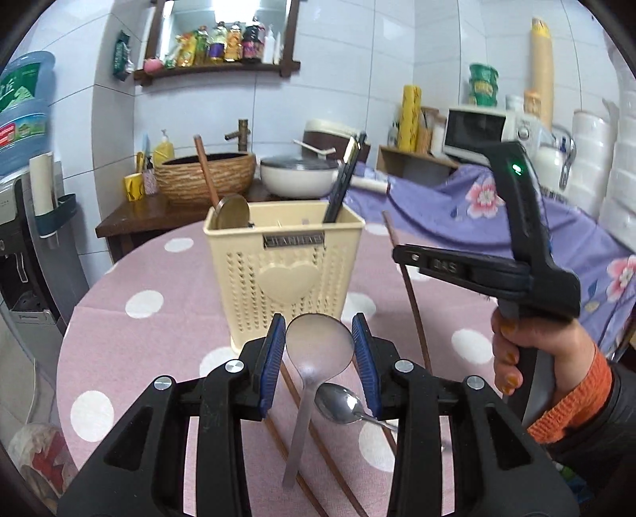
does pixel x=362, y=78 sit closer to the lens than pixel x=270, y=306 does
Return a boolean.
False
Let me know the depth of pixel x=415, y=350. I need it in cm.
About 28.0 cm.
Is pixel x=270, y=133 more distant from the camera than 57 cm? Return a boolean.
True
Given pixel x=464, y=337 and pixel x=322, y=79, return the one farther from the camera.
Pixel x=322, y=79.
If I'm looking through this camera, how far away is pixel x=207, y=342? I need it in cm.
About 26.8 cm.
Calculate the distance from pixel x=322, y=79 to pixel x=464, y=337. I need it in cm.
About 122.1 cm.
